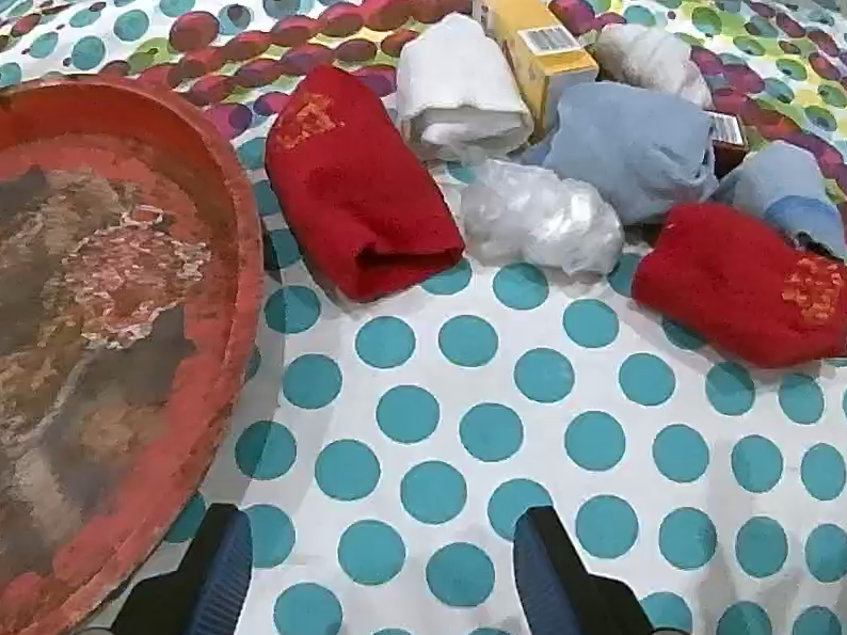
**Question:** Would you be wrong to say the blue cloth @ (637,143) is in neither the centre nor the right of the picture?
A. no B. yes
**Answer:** B. yes

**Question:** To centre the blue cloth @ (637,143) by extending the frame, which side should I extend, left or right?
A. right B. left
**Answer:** A. right

